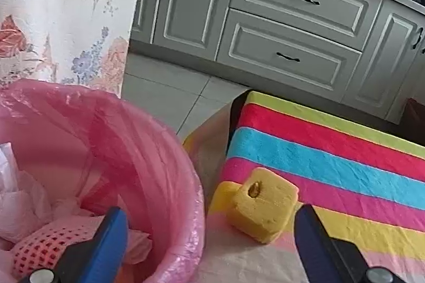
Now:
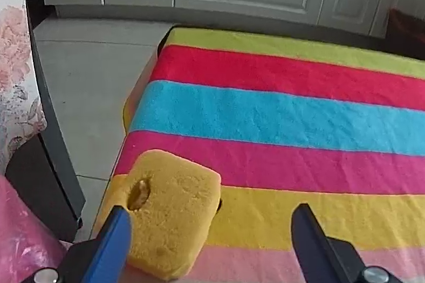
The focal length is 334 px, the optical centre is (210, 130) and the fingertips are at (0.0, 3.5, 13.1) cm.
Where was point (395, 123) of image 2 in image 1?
[397, 184]
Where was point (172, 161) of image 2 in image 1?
[274, 177]
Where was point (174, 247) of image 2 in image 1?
[276, 220]
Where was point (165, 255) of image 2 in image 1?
[271, 223]
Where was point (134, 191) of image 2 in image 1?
[251, 188]
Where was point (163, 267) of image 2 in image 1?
[270, 230]
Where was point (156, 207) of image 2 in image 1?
[266, 198]
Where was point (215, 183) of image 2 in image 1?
[295, 193]
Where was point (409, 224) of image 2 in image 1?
[398, 243]
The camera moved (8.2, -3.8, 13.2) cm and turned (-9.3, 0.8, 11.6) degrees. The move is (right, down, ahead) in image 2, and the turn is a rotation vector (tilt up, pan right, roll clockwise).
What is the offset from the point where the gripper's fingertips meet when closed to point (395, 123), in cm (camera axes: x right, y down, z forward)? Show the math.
Match in image 1: (397, 184)
Lens distortion: too large to triangulate
Estimated depth ~ 28.4 cm
Right of the camera ~ 17.7 cm
Down from the camera ~ -0.6 cm
From the fingertips = (right, down, depth) - fingertips = (17.7, -0.6, 28.4) - (0.0, 3.5, 13.1) = (17.7, -4.1, 15.3) cm
Between the fingers? no
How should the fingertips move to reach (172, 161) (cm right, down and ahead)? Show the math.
Match in image 1: (274, 177)
Lens distortion: small
With the camera's turn undone = (274, 177) rotated by (9.3, -0.8, -11.6) degrees = (271, 110)
Shift in x = 271 - 172 = 99 px
Pixels from centre = 271 - 210 = 61 px
Depth = (focal length * move right - pixels from centre * move ahead) / shift = (334 * 8.2 - 61 * 13.2) / 99 = (2738.8 - 805.2) / 99 = 1933.6 / 99 = 19.5 cm
Right of the camera = (x - centre x) * depth / focal length = (172 - 210) * 19.5 / 334 = -2.2 cm
Down from the camera = (y - centre y) * depth / focal length = (161 - 130) * 19.5 / 334 = 1.8 cm
From the fingertips = (right, down, depth) - fingertips = (-2.2, 1.8, 19.5) - (0.0, 3.5, 13.1) = (-2.2, -1.7, 6.4) cm
Between the fingers? no
